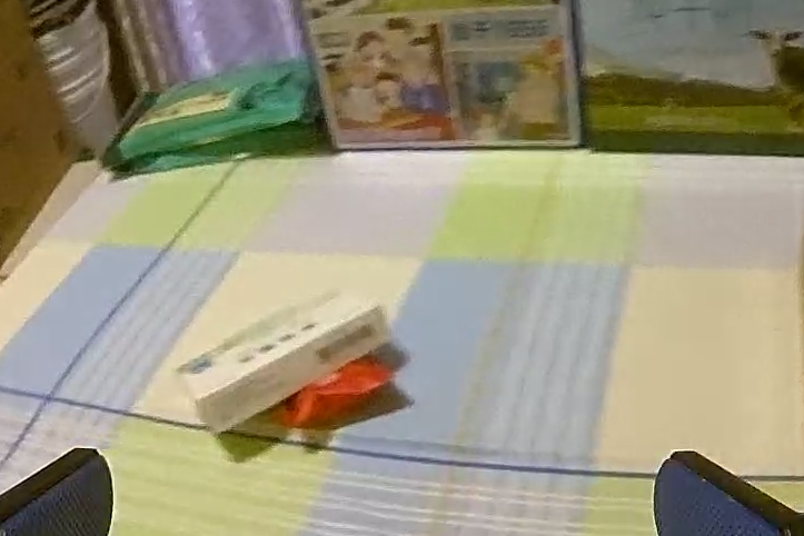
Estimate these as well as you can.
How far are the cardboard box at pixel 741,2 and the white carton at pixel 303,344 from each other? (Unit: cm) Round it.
about 39 centimetres
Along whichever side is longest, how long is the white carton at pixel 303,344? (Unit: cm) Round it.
about 12 centimetres
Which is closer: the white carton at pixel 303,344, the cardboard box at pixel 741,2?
the white carton
